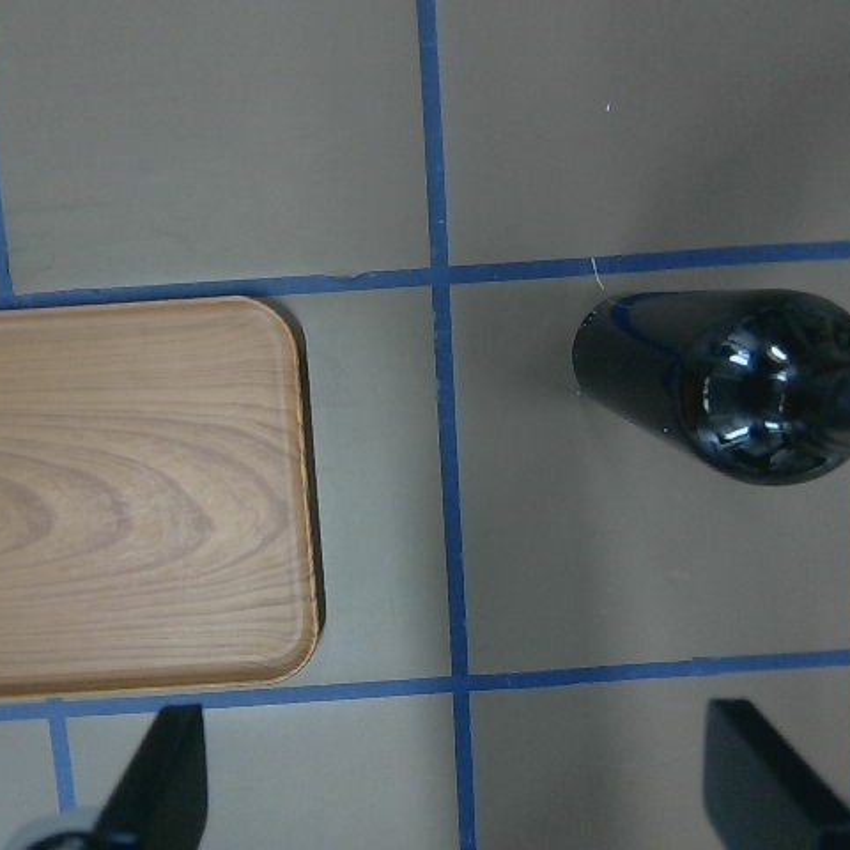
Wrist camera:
Suppose you drive the end effector forward by 20 centimetres. Would you still come up short of the tray near 45,496? Yes
The held bottle near 735,388 — depth? Roughly 28.3 centimetres
sideways move needed to align with the tray near 45,496? Left: 20.8 centimetres
